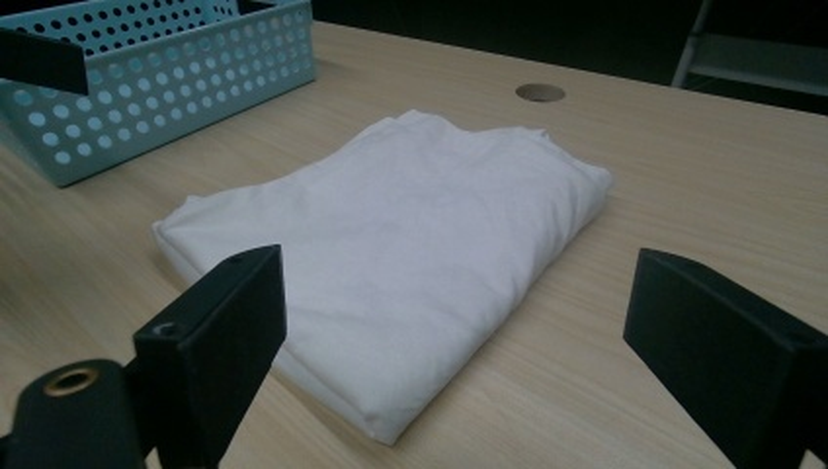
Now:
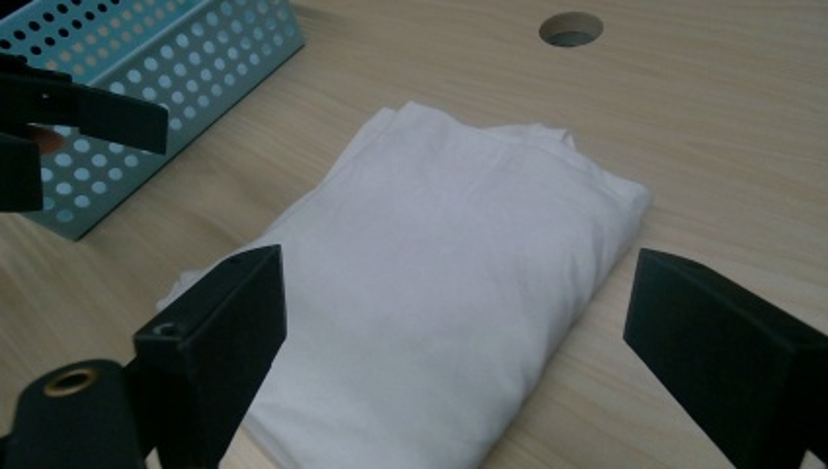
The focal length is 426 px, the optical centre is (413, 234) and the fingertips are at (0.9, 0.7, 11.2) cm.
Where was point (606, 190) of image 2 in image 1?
[578, 166]
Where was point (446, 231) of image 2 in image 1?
[443, 189]
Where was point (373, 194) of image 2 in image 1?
[378, 161]
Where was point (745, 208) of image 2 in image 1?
[684, 202]
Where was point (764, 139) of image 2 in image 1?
[693, 165]
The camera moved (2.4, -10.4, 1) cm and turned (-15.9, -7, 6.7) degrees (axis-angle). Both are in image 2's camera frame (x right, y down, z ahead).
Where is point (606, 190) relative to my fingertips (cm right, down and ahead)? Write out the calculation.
Match in image 1: (578, 166)
Lens distortion: small
Without the rotation = (578, 166) rotated by (15.9, 7, -6.7) degrees = (643, 1)
Disparity in y = 1 - 190 = -189 px
Pixels from centre = 1 - 234 = -233 px
Depth = (focal length · move down - pixels from centre · move ahead) / disparity = (426 · (-10.4) - (-233) · 1) / (-189) = (-4430.4 - (-233)) / (-189) = -4197.4 / (-189) = 22.2 cm
Right of the camera = (x - centre x) · depth / focal length = (606 - 413) · 22.2 / 426 = 10.1 cm
Down from the camera = (y - centre y) · depth / focal length = (190 - 234) · 22.2 / 426 = -2.3 cm
From the fingertips = (right, down, depth) - fingertips = (10.1, -2.3, 22.2) - (0.9, 0.7, 11.2) = (9.2, -3.0, 11.0) cm
Between the fingers? no
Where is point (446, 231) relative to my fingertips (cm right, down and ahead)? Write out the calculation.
Match in image 1: (443, 189)
Lens distortion: small
Without the rotation = (443, 189) rotated by (15.9, 7, -6.7) degrees = (487, 54)
Disparity in y = 54 - 231 = -177 px
Pixels from centre = 54 - 234 = -180 px
Depth = (focal length · move down - pixels from centre · move ahead) / disparity = (426 · (-10.4) - (-180) · 1) / (-177) = (-4430.4 - (-180)) / (-177) = -4250.4 / (-177) = 24.0 cm
Right of the camera = (x - centre x) · depth / focal length = (446 - 413) · 24.0 / 426 = 1.9 cm
Down from the camera = (y - centre y) · depth / focal length = (231 - 234) · 24.0 / 426 = -0.2 cm
From the fingertips = (right, down, depth) - fingertips = (1.9, -0.2, 24.0) - (0.9, 0.7, 11.2) = (1.0, -0.9, 12.8) cm
Between the fingers? no
